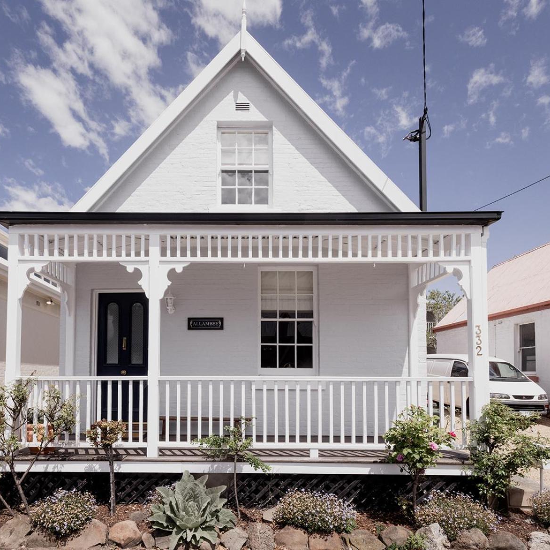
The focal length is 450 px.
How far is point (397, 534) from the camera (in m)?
5.273
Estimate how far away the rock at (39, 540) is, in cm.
527.7
